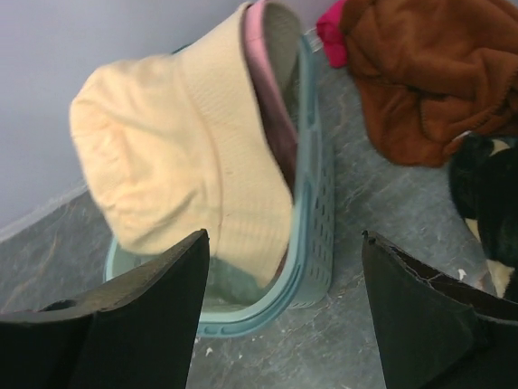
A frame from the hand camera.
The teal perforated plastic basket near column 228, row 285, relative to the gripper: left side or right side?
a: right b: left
b
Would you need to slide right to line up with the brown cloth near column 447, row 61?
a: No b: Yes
b
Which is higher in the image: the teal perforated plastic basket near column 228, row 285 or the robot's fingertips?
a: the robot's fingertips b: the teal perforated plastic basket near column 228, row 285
a
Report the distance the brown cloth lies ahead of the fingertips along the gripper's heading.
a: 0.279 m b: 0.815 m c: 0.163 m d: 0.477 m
a
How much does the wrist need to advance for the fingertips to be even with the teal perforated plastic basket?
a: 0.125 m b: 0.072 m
a
